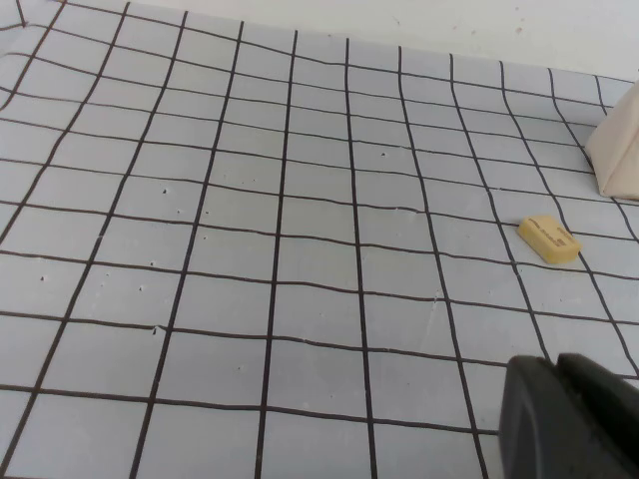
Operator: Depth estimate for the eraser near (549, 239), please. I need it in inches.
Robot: 16.2
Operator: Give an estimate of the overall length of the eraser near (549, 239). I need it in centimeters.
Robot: 4.2
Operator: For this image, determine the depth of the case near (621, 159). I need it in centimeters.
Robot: 45.5
